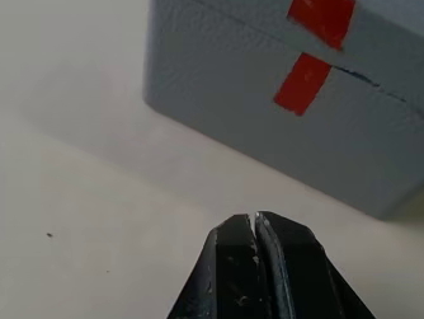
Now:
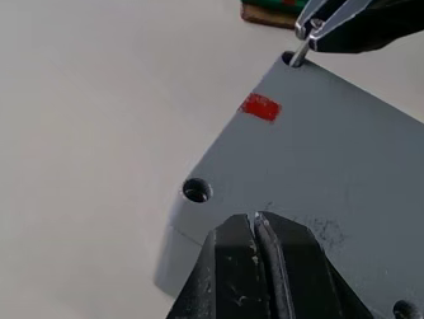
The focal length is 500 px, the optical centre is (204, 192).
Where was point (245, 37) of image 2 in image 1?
out of view
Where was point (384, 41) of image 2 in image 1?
out of view
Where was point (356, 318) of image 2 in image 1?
on the gripper
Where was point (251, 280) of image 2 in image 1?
on the gripper
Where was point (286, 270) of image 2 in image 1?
on the gripper
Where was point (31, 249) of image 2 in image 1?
out of view
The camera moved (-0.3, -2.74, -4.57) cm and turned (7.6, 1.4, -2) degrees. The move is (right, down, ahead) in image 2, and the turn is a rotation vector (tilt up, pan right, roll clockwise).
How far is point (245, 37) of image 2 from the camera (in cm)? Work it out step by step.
Same point in image 1: out of view, so can't triangulate
Depth ≈ 26.1 cm
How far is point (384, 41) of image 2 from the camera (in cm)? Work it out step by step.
Same point in image 1: out of view, so can't triangulate
Depth ≈ 16.2 cm
